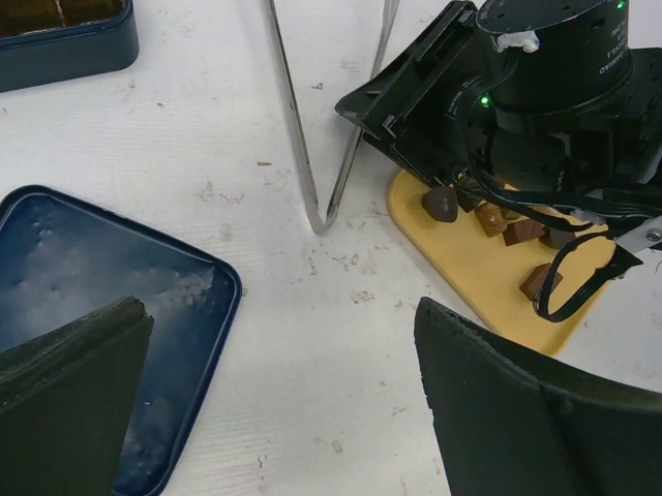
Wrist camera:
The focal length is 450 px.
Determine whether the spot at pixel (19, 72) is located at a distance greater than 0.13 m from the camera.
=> Yes.
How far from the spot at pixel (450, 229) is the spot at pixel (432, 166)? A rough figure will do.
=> 0.10 m.
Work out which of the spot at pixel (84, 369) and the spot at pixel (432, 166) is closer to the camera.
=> The spot at pixel (84, 369).
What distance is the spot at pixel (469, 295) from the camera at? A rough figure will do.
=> 0.41 m.
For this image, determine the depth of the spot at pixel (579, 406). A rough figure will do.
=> 0.06 m.
